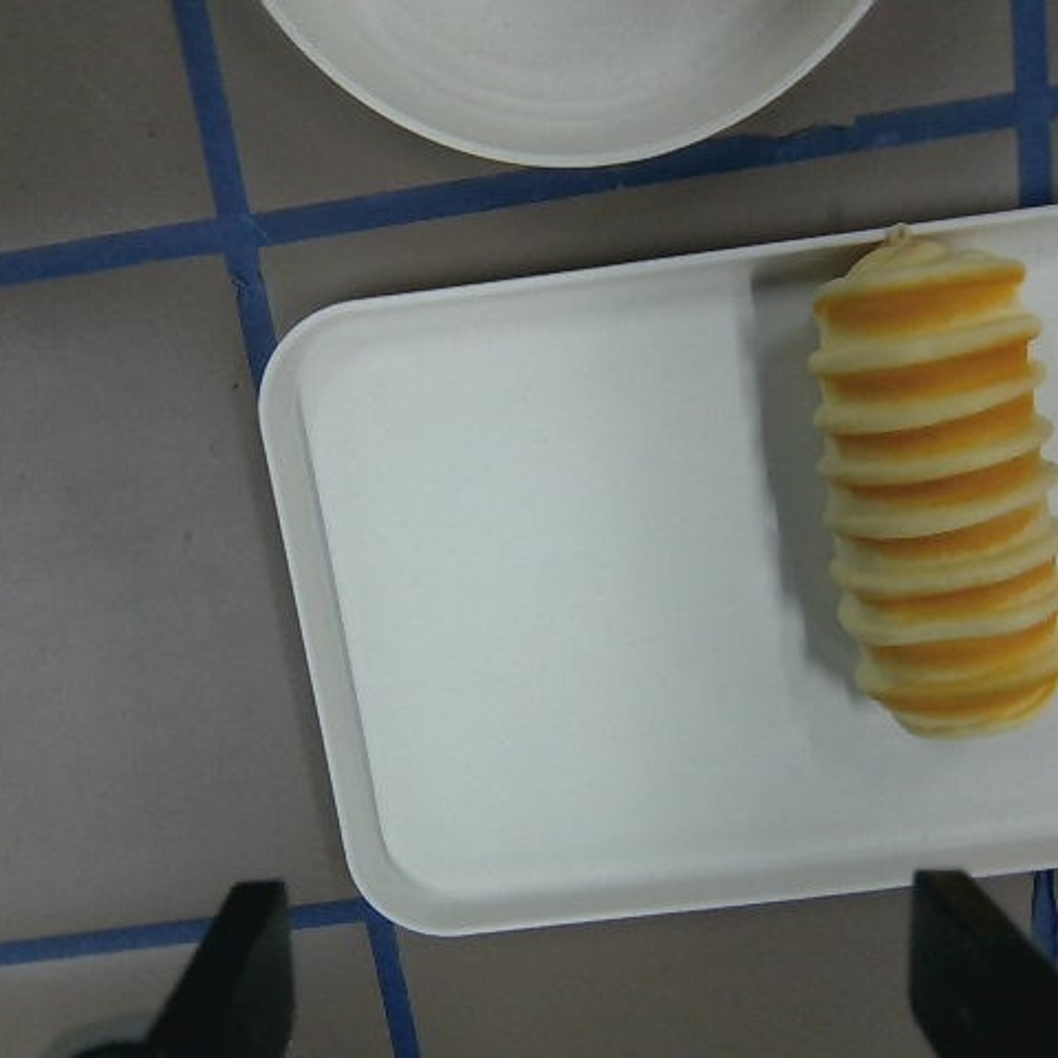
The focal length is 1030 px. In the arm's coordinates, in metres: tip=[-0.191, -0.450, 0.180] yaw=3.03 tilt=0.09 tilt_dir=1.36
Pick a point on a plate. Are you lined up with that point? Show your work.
Plate: pixel (549, 490)
Where the gripper would land: (559, 590)
Error right in the picture ≈ -0.003 m
Error up in the picture ≈ 0.034 m
Picture right, in the arm's axes = (cos(yaw), sin(yaw)) = (cos(3.03), sin(3.03)) = (-0.994, 0.111)
Picture up, in the arm's axes = (-sin(yaw), cos(yaw)) = (-0.111, -0.994)
Move = error right · picture right + error up · picture up = -0.003 · (-0.994, 0.111) + 0.034 · (-0.111, -0.994) = (-0.001, -0.034) m
Target = tip + move = (-0.191, -0.450) + (-0.001, -0.034) = (-0.192, -0.484) m
Distance to move = √((-0.001)² + (-0.034)²) = 0.034 m
Lined up (within 0.02 m)? 0.034 ≥ 0.02, so no
